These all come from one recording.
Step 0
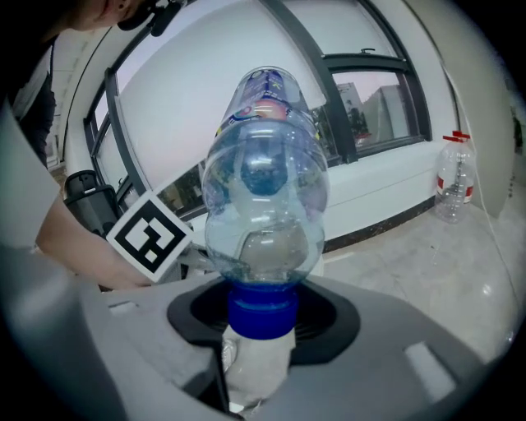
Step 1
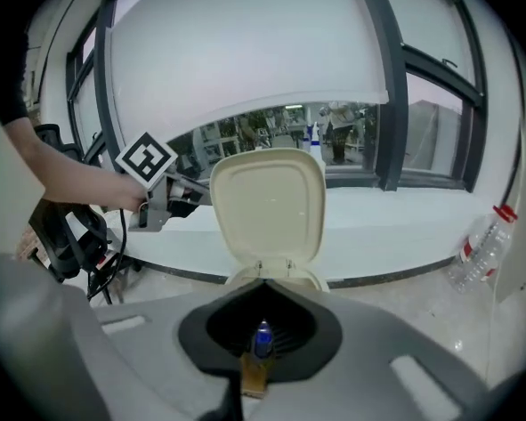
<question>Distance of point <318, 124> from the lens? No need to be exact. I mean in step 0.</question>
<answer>69 cm.</answer>
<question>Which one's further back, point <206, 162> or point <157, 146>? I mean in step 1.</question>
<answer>Point <206, 162>.</answer>
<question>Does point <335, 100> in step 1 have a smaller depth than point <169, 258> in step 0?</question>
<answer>No.</answer>
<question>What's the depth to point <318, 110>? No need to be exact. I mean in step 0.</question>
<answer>65 cm.</answer>
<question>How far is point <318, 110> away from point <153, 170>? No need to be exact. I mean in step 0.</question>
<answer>141 cm.</answer>
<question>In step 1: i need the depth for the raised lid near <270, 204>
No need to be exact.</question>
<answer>23 cm.</answer>
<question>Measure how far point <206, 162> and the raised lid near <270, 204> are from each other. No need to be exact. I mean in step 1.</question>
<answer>72 cm.</answer>
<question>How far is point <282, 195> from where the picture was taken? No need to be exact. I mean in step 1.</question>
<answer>21 cm.</answer>
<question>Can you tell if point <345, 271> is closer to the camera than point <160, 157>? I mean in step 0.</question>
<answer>Yes.</answer>
